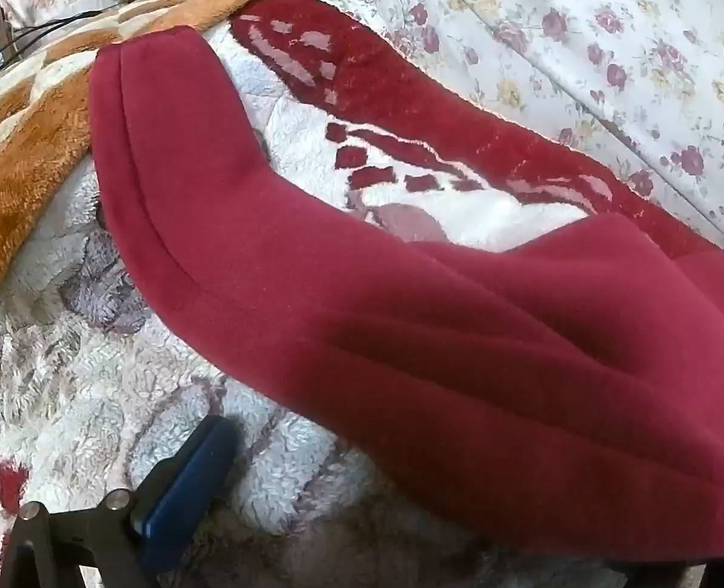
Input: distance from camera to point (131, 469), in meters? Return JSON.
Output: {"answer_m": 0.098}
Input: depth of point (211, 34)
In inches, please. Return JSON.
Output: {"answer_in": 8.2}
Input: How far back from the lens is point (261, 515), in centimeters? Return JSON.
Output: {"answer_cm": 8.6}
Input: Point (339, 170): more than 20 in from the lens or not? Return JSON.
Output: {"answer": false}
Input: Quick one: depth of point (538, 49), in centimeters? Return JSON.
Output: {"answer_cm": 24.3}
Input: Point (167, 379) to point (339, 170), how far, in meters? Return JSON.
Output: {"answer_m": 0.165}
